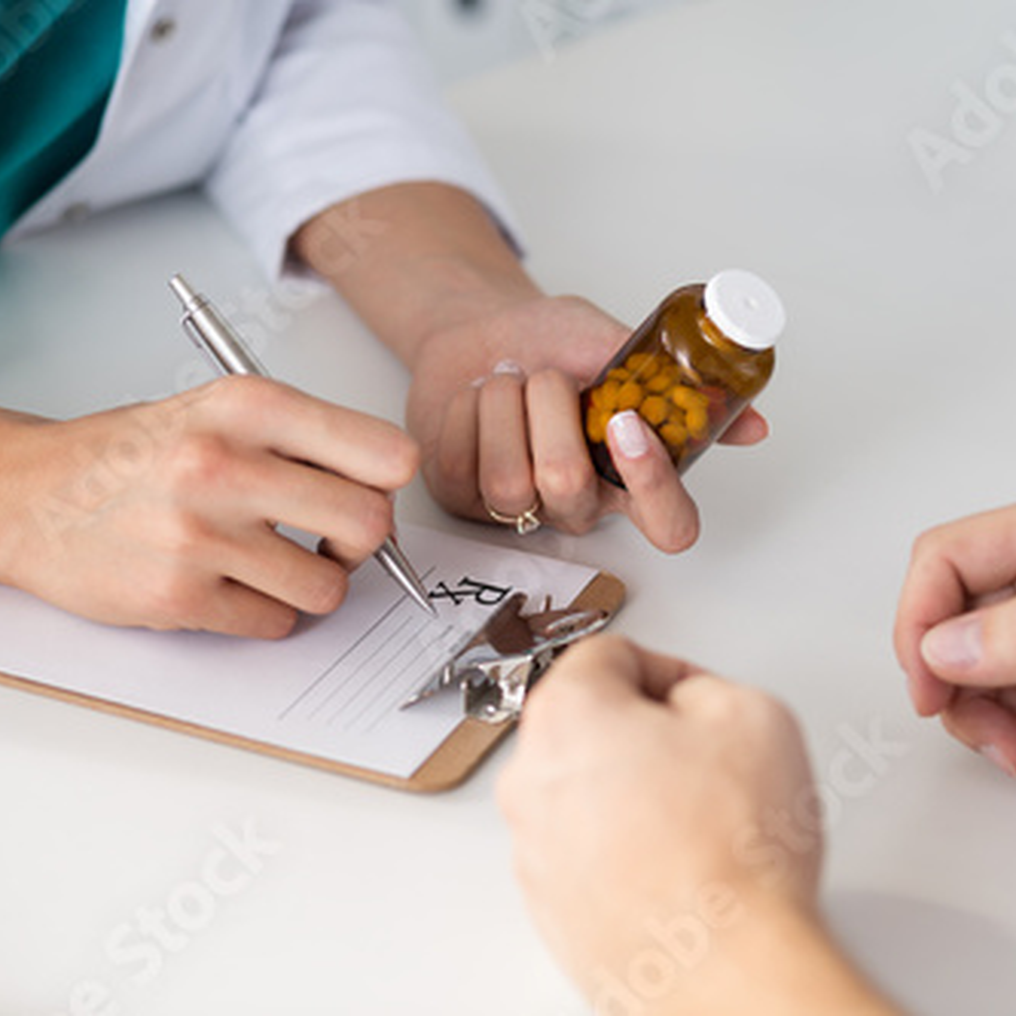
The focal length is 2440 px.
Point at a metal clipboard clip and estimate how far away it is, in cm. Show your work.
Pixel: (511, 657)
Opposite edges: (404, 706), (605, 611)
Size in pixels = √((605 − 404)² + (706 − 611)²) = 222 px
Actual size ≈ 6.9 cm
Distance = focal length × actual size / size in pixels = 2440 × 6.9 / 222 = 75.8 cm
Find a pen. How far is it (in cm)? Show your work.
Pixel: (248, 364)
Opposite edges: (172, 279), (437, 614)
Size in pixels = √((437 − 172)² + (614 − 279)²) = 427 px
Actual size ≈ 13.9 cm
Distance = focal length × actual size / size in pixels = 2440 × 13.9 / 427 = 79.4 cm
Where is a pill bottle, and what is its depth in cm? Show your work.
Pixel: (688, 367)
Opposite edges: (593, 459), (773, 291)
Size in pixels = √((773 − 593)² + (459 − 291)²) = 246 px
Actual size ≈ 7.9 cm
Distance = focal length × actual size / size in pixels = 2440 × 7.9 / 246 = 78.4 cm
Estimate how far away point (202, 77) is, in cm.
101.6
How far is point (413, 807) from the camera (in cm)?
71.7
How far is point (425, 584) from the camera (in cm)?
80.7
